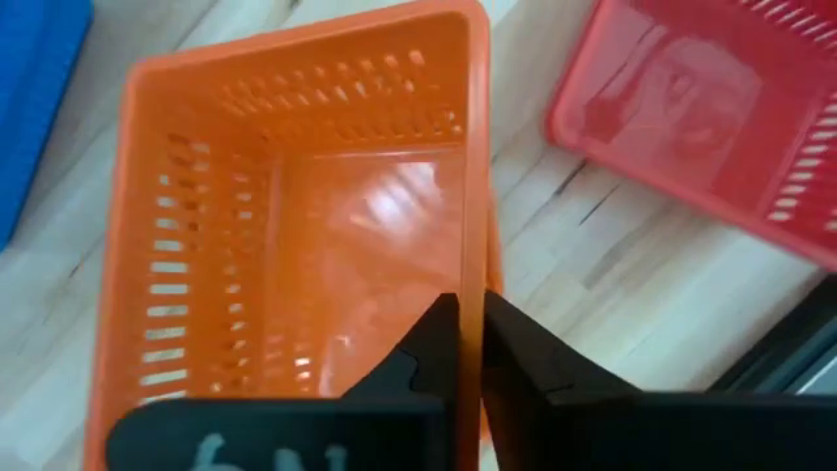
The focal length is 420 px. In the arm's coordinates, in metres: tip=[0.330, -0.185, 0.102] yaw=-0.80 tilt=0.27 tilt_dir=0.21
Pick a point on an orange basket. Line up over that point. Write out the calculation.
Orange basket: pixel (301, 249)
Going straight down, the gripper lands at: (433, 266)
Error right in the image ≈ -0.052 m
Error up in the image ≈ 0.003 m
Image right, in the arm's axes = (cos(yaw), sin(yaw)) = (cos(-0.80), sin(-0.80)) = (0.697, -0.717)
Image up, in the arm's axes = (-sin(yaw), cos(yaw)) = (0.717, 0.697)
Move = error right × image right + error up × image up = -0.052 × (0.697, -0.717) + 0.003 × (0.717, 0.697) = (-0.034, 0.039) m
Goal = tip + move = (0.330, -0.185) + (-0.034, 0.039) = (0.296, -0.146) m
Length of the move = √((-0.034)² + 0.039²) = 0.052 m
Lined up before the move (within 0.02 m)? 0.052 ≥ 0.02, so no
